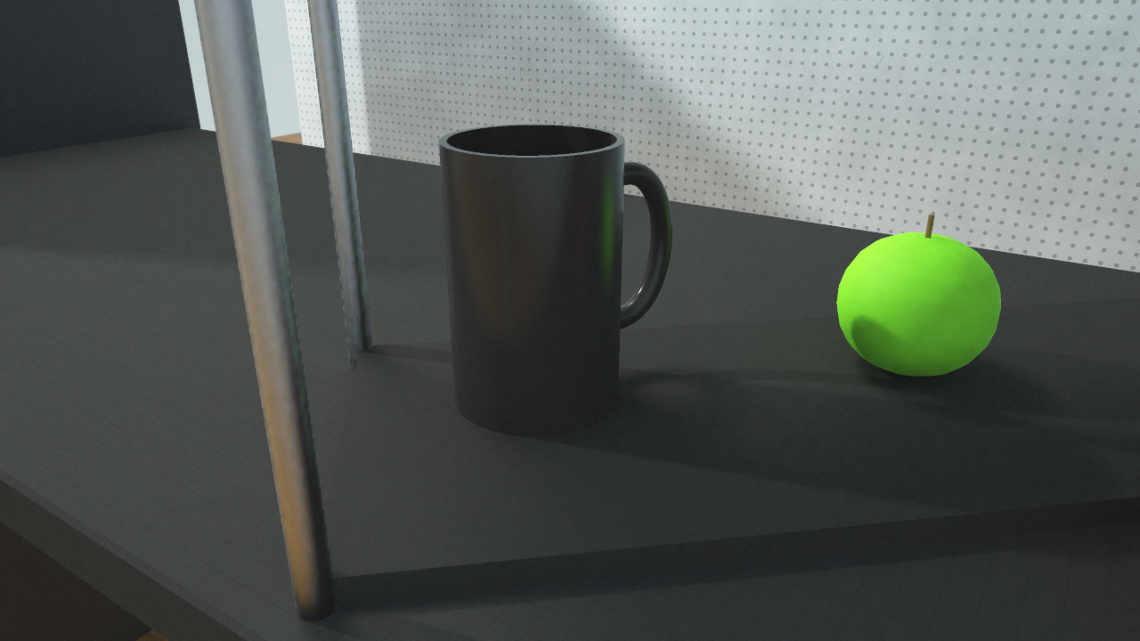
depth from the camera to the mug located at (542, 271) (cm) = 30
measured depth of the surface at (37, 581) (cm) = 103
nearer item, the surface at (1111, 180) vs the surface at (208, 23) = surface at (208, 23)
